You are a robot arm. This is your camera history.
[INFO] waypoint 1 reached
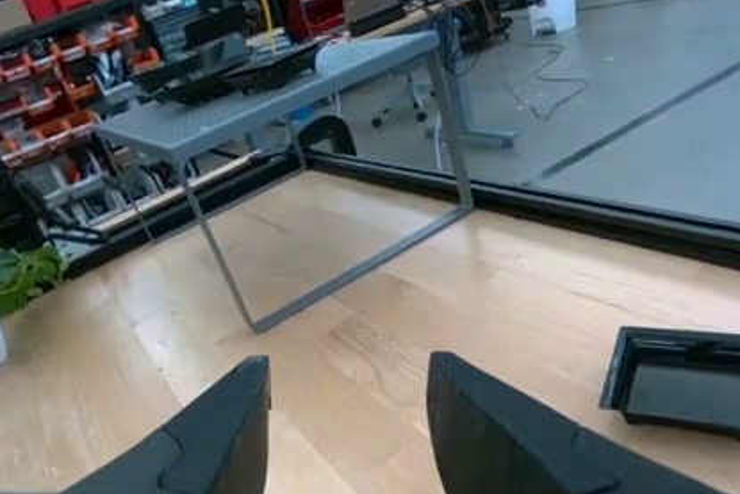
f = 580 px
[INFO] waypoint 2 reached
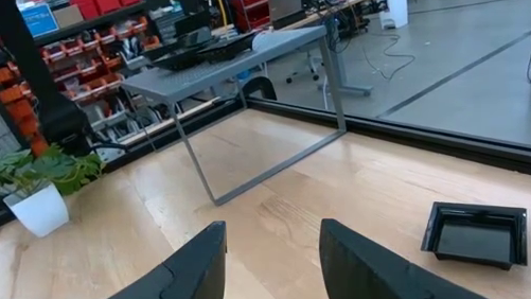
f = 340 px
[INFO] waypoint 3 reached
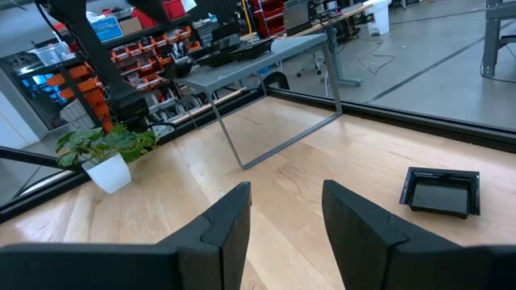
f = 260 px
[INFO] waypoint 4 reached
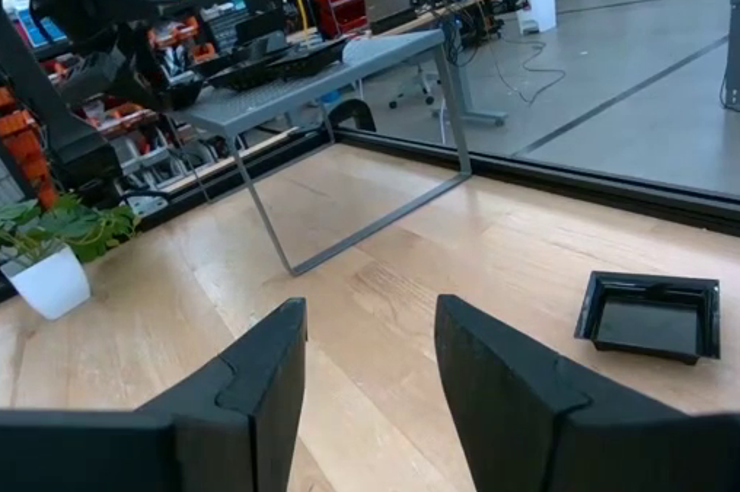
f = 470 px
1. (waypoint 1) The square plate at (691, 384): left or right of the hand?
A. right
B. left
A. right
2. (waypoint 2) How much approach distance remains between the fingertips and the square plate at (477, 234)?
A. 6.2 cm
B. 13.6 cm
B. 13.6 cm
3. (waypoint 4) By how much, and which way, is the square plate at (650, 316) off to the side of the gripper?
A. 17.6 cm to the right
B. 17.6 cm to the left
A. 17.6 cm to the right
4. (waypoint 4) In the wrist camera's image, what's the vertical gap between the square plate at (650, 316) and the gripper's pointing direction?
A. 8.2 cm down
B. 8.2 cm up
A. 8.2 cm down
